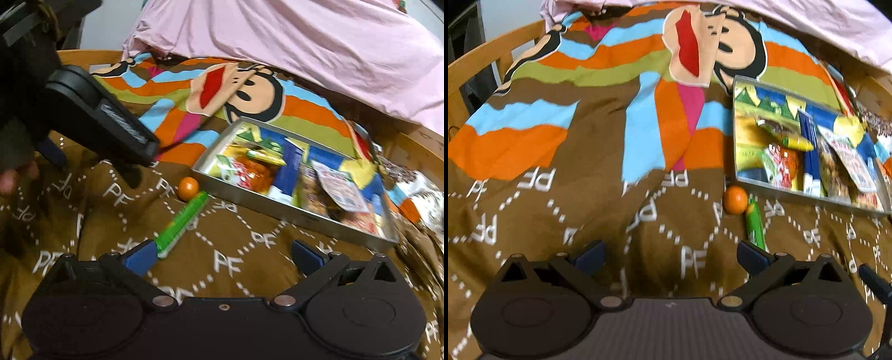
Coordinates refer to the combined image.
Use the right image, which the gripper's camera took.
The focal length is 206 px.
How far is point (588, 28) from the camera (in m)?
0.438
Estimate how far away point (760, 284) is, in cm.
6.8
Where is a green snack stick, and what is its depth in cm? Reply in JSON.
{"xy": [755, 226], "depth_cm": 22.0}
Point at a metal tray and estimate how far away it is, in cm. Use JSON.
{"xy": [809, 194], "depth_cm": 23.5}
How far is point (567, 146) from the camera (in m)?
0.195
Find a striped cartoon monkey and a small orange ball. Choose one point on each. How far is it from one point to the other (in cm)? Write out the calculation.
Striped cartoon monkey: pixel (739, 46), depth ≈ 37.7 cm
Small orange ball: pixel (735, 196), depth ≈ 24.0 cm
Offset in the image plane ≈ 36.0 cm
Depth offset = 37.7 − 24.0 = 13.7 cm
Straight-line distance = √(offset in the image plane² + depth offset²) = √(36.0² + 13.7²) = 38.5 cm
